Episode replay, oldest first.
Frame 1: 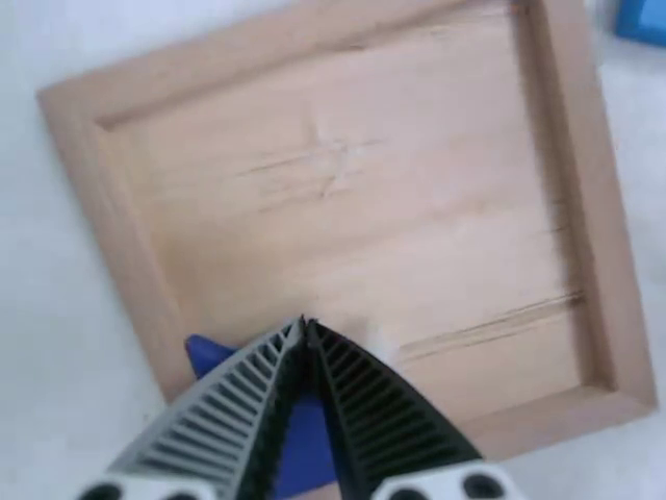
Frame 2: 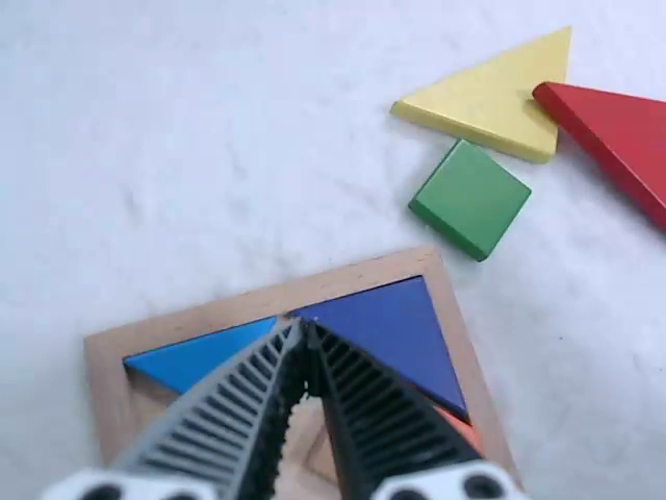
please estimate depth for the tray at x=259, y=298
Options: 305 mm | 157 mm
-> 157 mm
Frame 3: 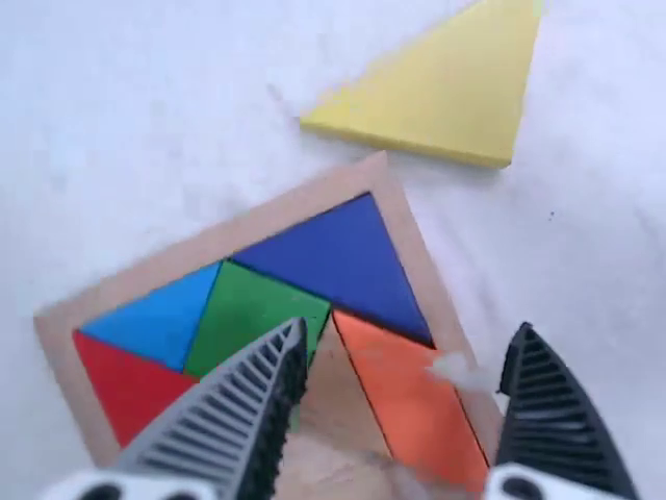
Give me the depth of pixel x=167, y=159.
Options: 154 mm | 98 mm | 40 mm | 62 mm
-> 154 mm
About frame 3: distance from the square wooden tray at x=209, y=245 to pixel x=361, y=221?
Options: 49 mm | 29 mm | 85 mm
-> 49 mm
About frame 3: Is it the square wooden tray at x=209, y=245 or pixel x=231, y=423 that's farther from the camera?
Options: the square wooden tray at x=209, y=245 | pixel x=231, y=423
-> the square wooden tray at x=209, y=245
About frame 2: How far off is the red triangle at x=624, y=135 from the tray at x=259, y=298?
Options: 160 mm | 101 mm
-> 160 mm
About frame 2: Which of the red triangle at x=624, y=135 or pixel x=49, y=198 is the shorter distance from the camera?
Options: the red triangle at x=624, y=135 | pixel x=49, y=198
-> pixel x=49, y=198
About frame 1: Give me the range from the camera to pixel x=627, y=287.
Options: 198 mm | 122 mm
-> 122 mm
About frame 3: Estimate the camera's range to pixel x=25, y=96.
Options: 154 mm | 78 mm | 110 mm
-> 154 mm
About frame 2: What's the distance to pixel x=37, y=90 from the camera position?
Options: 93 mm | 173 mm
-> 173 mm
